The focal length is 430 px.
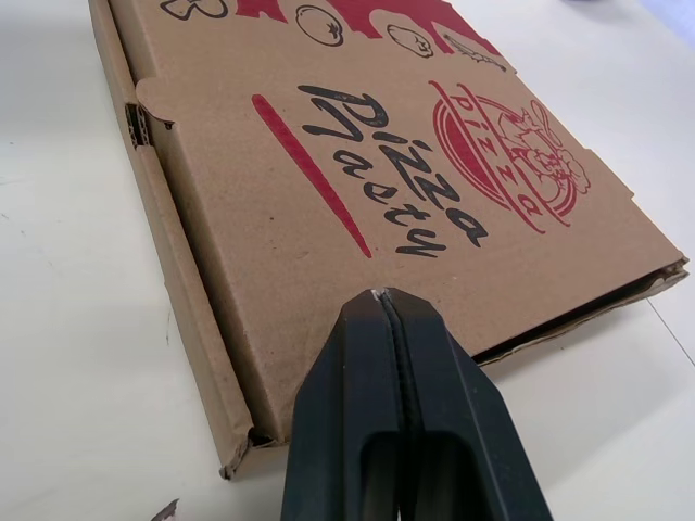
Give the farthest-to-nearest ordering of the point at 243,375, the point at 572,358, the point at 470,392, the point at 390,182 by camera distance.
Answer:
the point at 572,358 > the point at 390,182 > the point at 243,375 > the point at 470,392

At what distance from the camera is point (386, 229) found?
0.119 metres

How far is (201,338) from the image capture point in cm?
9.2

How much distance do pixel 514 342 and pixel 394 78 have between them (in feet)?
0.356

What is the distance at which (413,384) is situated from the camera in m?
0.064

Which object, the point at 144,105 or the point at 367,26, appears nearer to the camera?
the point at 144,105

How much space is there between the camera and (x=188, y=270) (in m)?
0.099

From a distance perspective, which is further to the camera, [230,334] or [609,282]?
[609,282]

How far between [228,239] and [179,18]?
0.280ft

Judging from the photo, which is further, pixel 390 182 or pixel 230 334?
pixel 390 182

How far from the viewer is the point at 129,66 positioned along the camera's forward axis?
134 mm

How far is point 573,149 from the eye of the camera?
0.624ft

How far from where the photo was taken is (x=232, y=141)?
0.376 ft

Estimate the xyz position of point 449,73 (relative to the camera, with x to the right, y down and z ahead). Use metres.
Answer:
(0.045, -0.082, 0.184)

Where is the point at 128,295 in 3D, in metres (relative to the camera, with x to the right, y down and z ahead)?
(-0.070, 0.011, 0.136)

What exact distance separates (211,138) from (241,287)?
0.045 meters

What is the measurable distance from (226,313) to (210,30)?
0.098 meters

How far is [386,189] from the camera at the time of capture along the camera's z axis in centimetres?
12.7

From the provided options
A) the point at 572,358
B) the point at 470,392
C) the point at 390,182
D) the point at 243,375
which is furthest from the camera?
the point at 572,358

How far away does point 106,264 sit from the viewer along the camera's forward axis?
0.462 feet

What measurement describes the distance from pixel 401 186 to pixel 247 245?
5.5 cm

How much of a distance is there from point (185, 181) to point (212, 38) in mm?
59

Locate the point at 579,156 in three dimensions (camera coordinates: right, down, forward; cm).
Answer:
(10.5, -4.7, 18.8)
